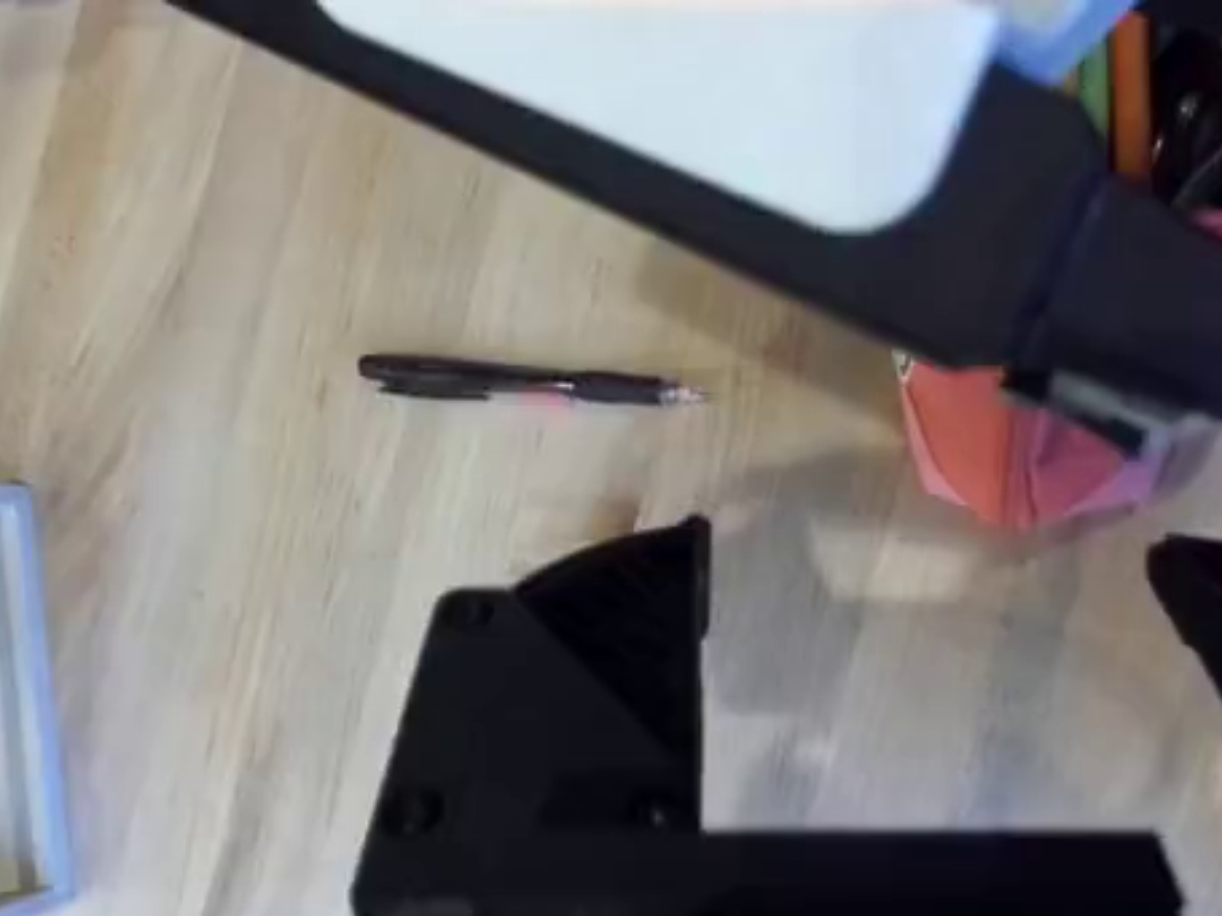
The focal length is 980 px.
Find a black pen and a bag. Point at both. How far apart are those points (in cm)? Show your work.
Black pen: at (533, 385), depth ≈ 37.8 cm
Bag: at (1016, 449), depth ≈ 28.5 cm
Offset in the image plane ≈ 16.0 cm
Depth offset = 37.8 - 28.5 = 9.3 cm
Straight-line distance = sqrt(offset in the image plane^2 + depth offset^2) = sqrt(16.0^2 + 9.3^2) = 18.5 cm
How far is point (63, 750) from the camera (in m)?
0.425
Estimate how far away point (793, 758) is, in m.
0.352
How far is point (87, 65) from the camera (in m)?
0.446
